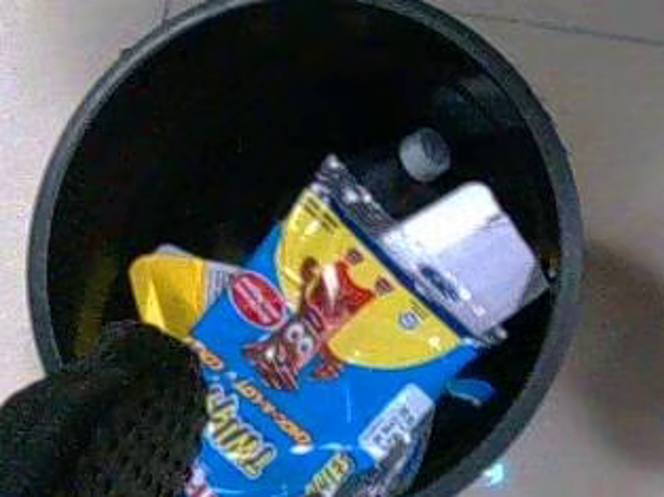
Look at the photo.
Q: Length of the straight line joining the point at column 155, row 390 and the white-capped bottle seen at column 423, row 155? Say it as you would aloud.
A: Four hundred thirty-three millimetres.
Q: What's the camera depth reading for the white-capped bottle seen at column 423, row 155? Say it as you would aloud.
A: Five hundred eleven millimetres.
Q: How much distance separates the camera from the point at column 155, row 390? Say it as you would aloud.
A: Ninety-one millimetres.
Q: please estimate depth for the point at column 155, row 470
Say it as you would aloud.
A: Ninety millimetres.
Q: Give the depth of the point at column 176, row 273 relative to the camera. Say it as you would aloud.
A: Four hundred eighty-eight millimetres.
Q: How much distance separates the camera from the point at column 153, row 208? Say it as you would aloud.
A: Four hundred eighty-eight millimetres.
